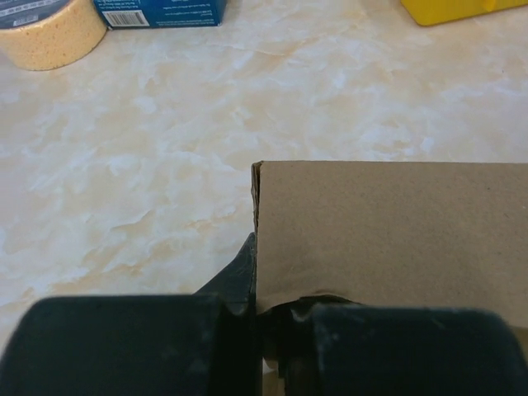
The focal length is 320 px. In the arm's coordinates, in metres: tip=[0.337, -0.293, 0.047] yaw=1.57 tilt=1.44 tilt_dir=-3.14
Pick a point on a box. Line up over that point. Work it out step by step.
Box: at (121, 14)
Spot straight below the gripper: (275, 266)
Gap right in the image ≈ -0.137 m
Gap up in the image ≈ 0.236 m
Image right, in the arm's axes = (cos(yaw), sin(yaw)) = (cos(1.57), sin(1.57)) = (0.001, 1.000)
Image up, in the arm's axes = (-sin(yaw), cos(yaw)) = (-1.000, 0.001)
Move = gap right × image right + gap up × image up = -0.137 × (0.001, 1.000) + 0.236 × (-1.000, 0.001) = (-0.236, -0.137) m
New position = tip + move = (0.337, -0.293) + (-0.236, -0.137) = (0.101, -0.430) m
Distance to move = √((-0.236)² + (-0.137)²) = 0.273 m
Lined up to begin with (within 0.02 m)? 0.273 ≥ 0.02, so no
